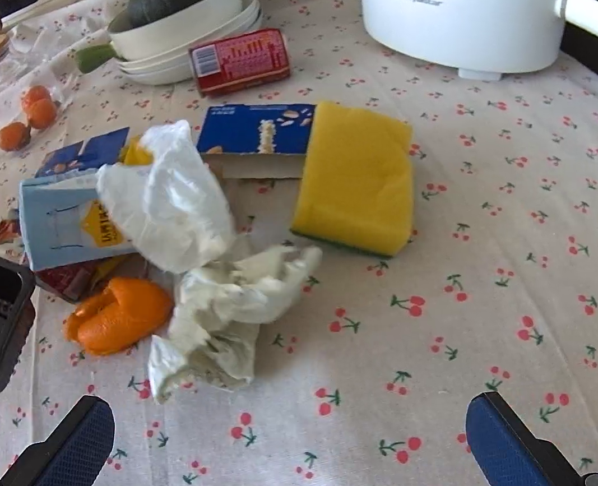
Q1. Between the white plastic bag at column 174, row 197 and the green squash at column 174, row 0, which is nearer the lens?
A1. the white plastic bag

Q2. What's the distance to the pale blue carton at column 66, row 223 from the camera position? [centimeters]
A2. 19 cm

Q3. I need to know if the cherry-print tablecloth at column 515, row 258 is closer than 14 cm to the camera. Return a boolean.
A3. false

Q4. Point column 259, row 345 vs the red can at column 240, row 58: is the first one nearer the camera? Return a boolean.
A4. true

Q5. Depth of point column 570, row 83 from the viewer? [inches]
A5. 13 in

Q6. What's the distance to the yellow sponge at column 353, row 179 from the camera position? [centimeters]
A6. 22 cm

